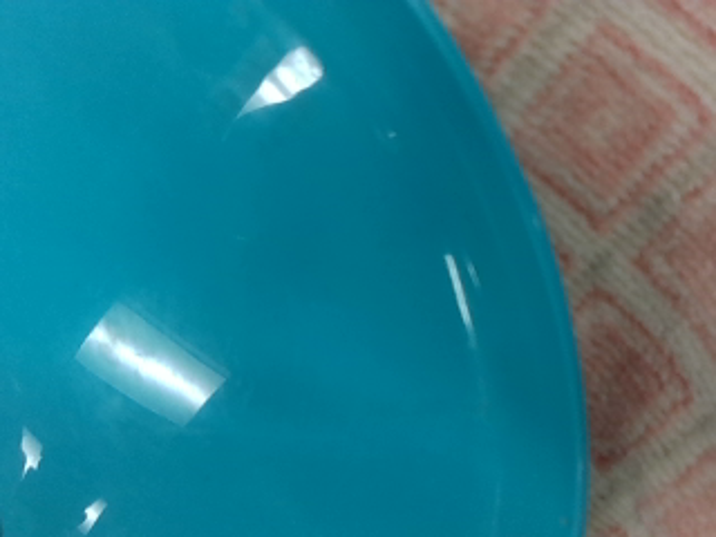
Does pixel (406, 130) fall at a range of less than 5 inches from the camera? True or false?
True

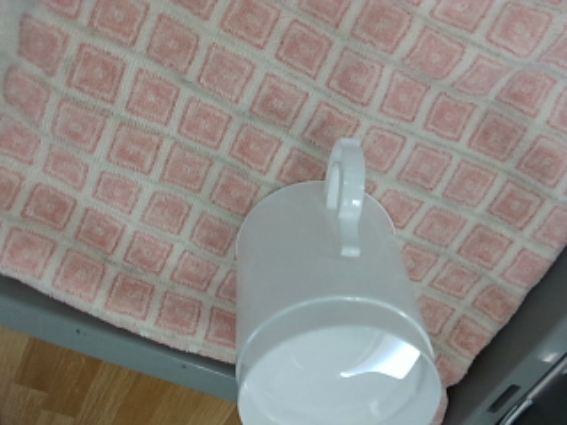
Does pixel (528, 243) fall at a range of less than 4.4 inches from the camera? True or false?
False

